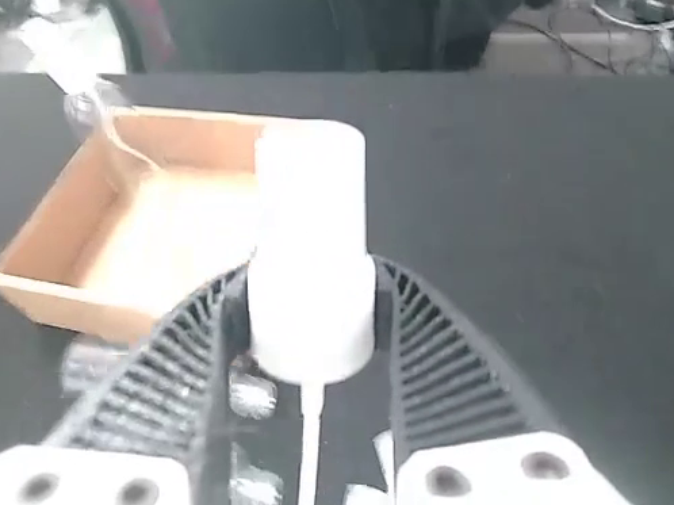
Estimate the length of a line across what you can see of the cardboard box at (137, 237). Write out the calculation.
True size ≈ 15.3 cm
Edges: (71, 328), (229, 113)
Size in the image = √((229 - 71)² + (328 - 113)²) = 267 px
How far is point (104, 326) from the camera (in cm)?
33.7
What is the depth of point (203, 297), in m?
0.112
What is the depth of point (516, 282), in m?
0.337
